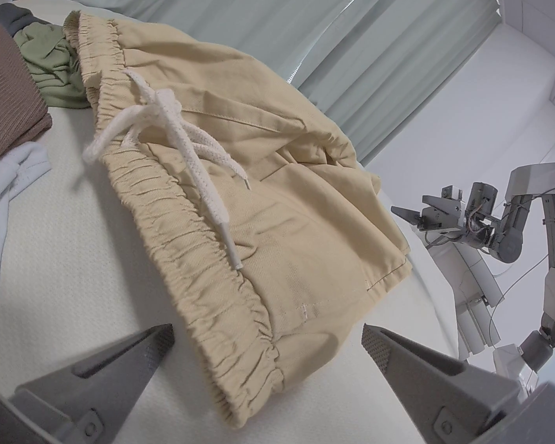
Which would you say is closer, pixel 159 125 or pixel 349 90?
pixel 159 125

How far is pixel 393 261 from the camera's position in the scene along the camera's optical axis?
0.202m

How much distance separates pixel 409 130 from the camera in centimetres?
178.3

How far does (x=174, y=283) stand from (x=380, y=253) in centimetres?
20.4

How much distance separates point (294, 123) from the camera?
0.157 meters

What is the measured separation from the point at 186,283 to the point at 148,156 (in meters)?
0.071

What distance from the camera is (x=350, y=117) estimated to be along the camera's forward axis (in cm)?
158.7

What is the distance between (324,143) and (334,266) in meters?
0.151

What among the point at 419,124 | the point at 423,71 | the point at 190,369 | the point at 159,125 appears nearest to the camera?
the point at 190,369

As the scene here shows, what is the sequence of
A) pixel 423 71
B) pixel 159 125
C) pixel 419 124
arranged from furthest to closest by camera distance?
pixel 419 124 > pixel 423 71 > pixel 159 125

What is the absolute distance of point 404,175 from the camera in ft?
6.154

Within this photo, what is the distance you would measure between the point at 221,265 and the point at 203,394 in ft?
0.172

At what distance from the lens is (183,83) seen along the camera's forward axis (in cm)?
11.1

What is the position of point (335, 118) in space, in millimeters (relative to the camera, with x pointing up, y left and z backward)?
(848, -486, -1544)

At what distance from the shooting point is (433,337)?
250 mm

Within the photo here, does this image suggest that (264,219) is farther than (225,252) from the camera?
Yes

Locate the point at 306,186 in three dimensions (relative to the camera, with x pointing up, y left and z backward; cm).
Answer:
(3.5, -2.8, -19.6)

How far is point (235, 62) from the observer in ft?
0.429

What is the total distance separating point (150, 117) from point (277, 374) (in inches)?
5.45

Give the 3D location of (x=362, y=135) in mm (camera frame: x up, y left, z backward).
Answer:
(812, -801, -1763)

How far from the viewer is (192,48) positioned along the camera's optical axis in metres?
0.112

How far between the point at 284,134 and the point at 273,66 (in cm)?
120.0

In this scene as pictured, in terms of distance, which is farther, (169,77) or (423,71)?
(423,71)
